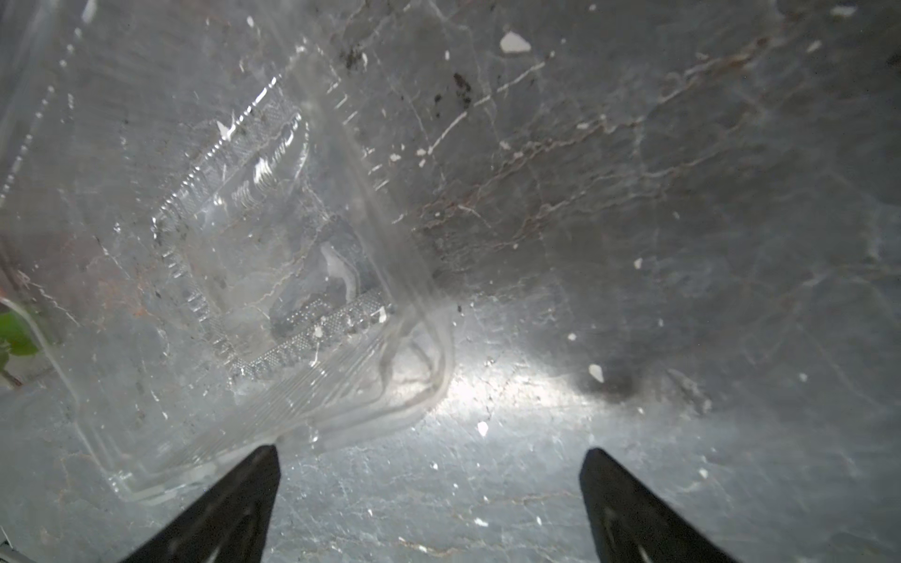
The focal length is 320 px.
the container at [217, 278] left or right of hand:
left
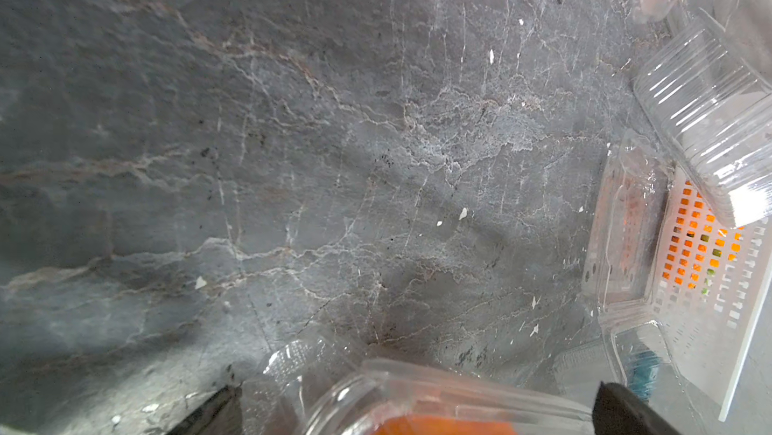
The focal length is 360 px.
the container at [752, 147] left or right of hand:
right
